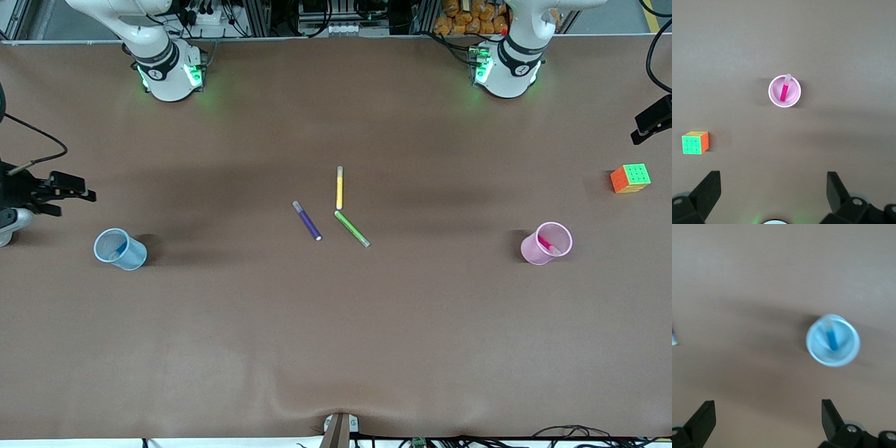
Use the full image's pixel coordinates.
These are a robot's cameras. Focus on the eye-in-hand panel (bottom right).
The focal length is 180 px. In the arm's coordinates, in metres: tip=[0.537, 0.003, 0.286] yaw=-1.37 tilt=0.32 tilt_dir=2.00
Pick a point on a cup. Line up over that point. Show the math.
Cup: at (816, 350)
Going straight down, the gripper lands at: (811, 339)
Offset right in the image ≈ 0.020 m
Offset up in the image ≈ -0.009 m
Image right, in the arm's axes = (cos(yaw), sin(yaw)) = (cos(-1.37), sin(-1.37)) = (0.199, -0.980)
Image up, in the arm's axes = (-sin(yaw), cos(yaw)) = (0.980, 0.199)
Move = offset right · image right + offset up · image up = 0.020 · (0.199, -0.980) + (-0.009) · (0.980, 0.199) = (-0.005, -0.021) m
Target = tip + move = (0.537, 0.003) + (-0.005, -0.021) = (0.532, -0.018) m
Distance to move = √((-0.005)² + (-0.021)²) = 0.022 m
Already lined up (within 0.02 m)? 0.022 ≥ 0.02, so no
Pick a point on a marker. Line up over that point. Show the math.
Marker: at (833, 339)
Going straight down, the gripper lands at: (811, 339)
Offset right in the image ≈ 0.050 m
Offset up in the image ≈ 0.012 m
Image right, in the arm's axes = (cos(yaw), sin(yaw)) = (cos(-1.37), sin(-1.37)) = (0.199, -0.980)
Image up, in the arm's axes = (-sin(yaw), cos(yaw)) = (0.980, 0.199)
Move = offset right · image right + offset up · image up = 0.050 · (0.199, -0.980) + 0.012 · (0.980, 0.199) = (0.022, -0.047) m
Target = tip + move = (0.537, 0.003) + (0.022, -0.047) = (0.559, -0.044) m
Distance to move = √(0.022² + (-0.047)²) = 0.052 m
Already lined up (within 0.02 m)? 0.052 ≥ 0.02, so no
